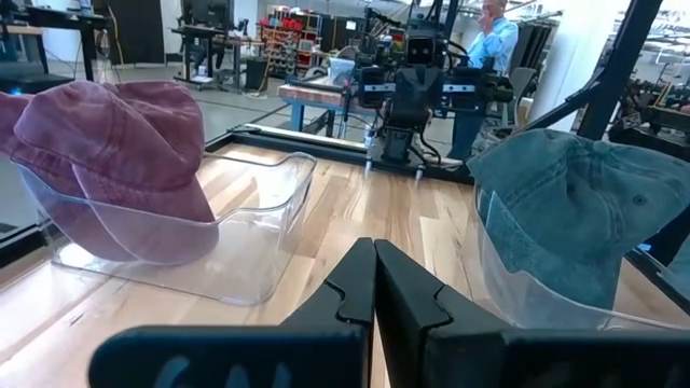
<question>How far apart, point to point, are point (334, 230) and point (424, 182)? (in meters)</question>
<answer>0.320m.</answer>
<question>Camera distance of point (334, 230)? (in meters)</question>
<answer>0.504m.</answer>
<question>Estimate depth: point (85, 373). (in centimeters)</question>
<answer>25.3cm.</answer>
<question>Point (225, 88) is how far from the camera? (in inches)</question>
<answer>184.1in.</answer>
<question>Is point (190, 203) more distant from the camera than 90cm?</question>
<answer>No.</answer>
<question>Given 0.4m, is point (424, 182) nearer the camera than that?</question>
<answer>No.</answer>
